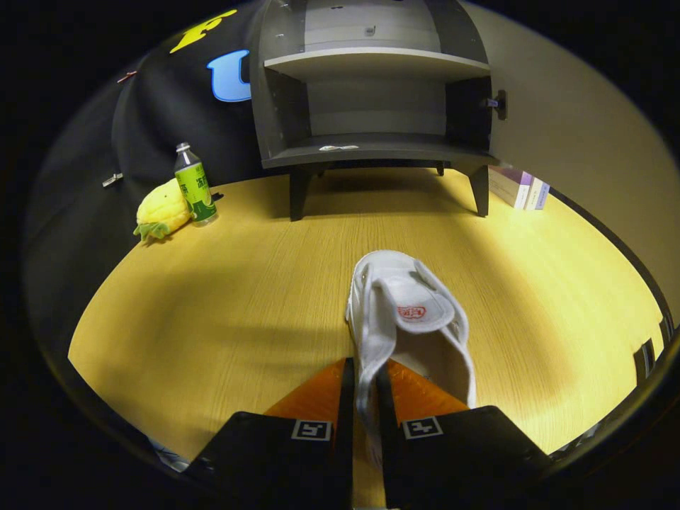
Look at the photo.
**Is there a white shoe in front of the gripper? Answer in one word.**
Yes

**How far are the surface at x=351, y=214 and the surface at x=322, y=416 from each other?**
approximately 13.9 inches

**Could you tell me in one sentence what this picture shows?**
A gripper with orange fingers is at a white shoe on a wooden table, with a small open shelf unit behind it, a bottle and a yellow object to the left, and small boxes to the right.

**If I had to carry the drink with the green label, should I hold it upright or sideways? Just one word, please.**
Upright

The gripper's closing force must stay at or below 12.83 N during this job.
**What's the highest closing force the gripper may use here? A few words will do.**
12.83 N at most

